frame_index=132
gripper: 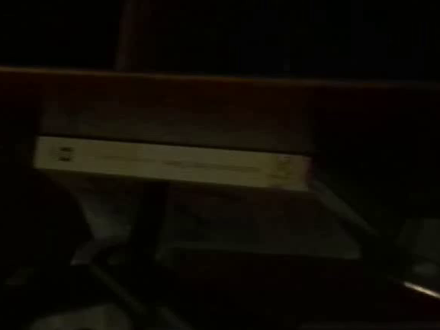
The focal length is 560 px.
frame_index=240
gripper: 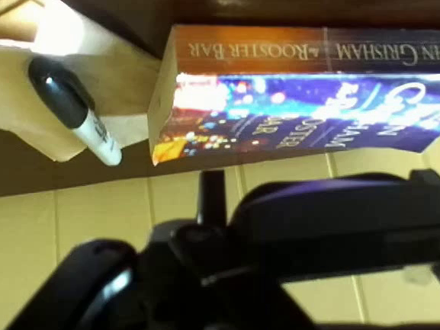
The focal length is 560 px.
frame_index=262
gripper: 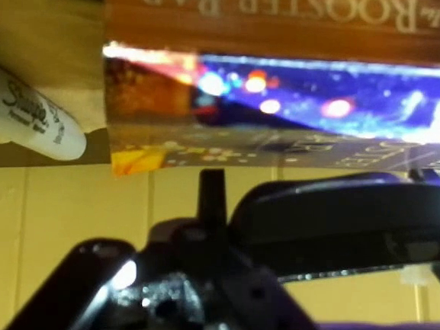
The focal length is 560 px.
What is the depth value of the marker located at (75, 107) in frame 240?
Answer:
28.8 centimeters
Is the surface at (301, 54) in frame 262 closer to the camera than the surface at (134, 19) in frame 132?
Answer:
Yes
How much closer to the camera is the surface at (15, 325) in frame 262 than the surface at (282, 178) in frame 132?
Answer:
18.6 centimeters
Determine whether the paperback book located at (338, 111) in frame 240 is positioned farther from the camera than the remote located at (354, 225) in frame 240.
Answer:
Yes
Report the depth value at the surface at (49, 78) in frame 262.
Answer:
18.7 centimeters
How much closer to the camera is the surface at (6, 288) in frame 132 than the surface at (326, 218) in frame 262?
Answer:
2.9 centimeters
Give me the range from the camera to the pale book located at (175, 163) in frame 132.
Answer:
29.6 centimeters
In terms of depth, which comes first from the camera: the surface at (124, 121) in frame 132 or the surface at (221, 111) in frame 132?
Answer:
The surface at (221, 111) in frame 132
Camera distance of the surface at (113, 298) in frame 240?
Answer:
10.6 centimeters
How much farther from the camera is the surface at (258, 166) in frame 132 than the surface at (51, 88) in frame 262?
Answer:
8.5 centimeters
